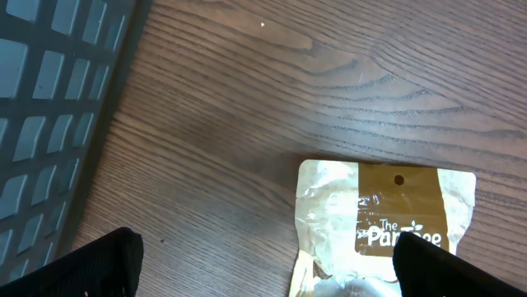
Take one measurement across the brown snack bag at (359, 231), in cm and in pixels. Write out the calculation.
True size ≈ 12.5 cm
Opposite edges: (296, 227), (460, 238)
Size in pixels = √((460 − 296)² + (238 − 227)²) = 164 px
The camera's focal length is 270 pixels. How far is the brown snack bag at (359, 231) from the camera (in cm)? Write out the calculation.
Distance = focal length × true size ÷ size in pixels = 270 × 12.5 ÷ 164 = 20.6 cm
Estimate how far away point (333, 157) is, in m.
0.230
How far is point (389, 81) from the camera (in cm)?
21.9
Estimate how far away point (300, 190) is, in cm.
20.8
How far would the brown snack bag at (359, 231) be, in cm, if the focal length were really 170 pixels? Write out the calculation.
Distance = focal length × true size ÷ size in pixels = 170 × 12.5 ÷ 164 = 13.0 cm
